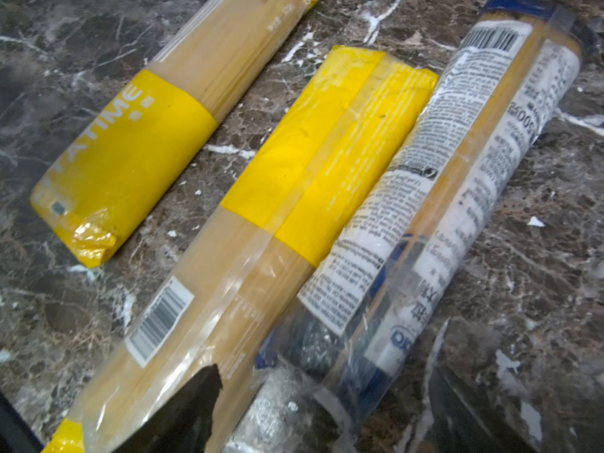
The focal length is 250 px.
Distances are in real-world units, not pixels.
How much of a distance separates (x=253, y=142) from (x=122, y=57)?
18.4 centimetres

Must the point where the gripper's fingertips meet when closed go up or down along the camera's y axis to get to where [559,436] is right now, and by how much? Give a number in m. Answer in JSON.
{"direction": "down", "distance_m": 0.041}

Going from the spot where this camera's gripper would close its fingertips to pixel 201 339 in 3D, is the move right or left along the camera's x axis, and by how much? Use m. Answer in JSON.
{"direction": "left", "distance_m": 0.054}

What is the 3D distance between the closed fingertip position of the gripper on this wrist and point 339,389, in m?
0.018

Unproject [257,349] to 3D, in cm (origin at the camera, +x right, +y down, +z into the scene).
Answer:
(-2.2, 5.7, 12.7)

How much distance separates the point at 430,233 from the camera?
116 millimetres

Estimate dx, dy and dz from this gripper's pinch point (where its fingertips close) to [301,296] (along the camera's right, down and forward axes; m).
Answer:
(-0.007, -0.021, 0.031)

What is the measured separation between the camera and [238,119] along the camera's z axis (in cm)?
21.6

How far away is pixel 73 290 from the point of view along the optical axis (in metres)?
0.195

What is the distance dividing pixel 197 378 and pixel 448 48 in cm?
25.9

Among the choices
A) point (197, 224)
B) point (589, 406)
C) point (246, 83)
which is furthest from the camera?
point (246, 83)

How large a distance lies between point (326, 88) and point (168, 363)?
17.6 cm

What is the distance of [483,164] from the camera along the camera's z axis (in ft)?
0.406

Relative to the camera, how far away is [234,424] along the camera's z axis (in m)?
0.137

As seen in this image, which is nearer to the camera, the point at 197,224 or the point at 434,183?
the point at 434,183

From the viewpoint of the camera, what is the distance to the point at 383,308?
108 mm

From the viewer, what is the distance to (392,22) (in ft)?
0.715

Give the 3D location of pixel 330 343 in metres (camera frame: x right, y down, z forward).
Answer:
(0.013, 0.048, 0.108)

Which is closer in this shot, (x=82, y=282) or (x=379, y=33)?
(x=82, y=282)

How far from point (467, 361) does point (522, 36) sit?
183 mm

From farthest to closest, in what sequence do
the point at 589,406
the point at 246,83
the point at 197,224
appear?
the point at 246,83 → the point at 197,224 → the point at 589,406

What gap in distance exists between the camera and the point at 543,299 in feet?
0.421

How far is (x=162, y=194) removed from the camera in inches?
7.91

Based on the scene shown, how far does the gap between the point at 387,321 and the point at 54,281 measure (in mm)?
237

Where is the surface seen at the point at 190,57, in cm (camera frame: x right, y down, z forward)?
(-8.5, -12.1, 20.8)

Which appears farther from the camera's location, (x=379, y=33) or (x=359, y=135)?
(x=379, y=33)

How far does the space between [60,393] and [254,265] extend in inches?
6.15
